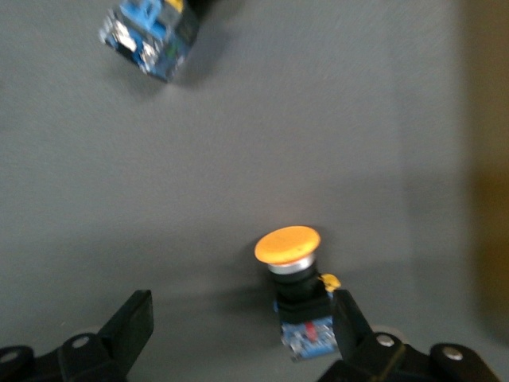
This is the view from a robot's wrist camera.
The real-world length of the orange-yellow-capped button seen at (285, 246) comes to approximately 0.040 metres.
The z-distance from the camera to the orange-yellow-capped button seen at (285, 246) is 0.180 metres.
